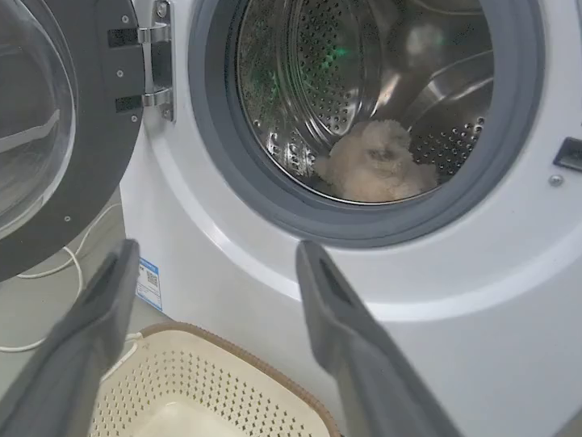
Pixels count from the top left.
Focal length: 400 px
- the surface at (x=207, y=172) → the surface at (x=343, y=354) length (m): 0.462
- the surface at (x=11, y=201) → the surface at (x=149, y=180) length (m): 0.225
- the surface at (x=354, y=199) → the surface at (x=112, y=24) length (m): 0.382
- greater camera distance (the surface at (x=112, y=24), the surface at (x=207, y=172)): surface at (x=207, y=172)
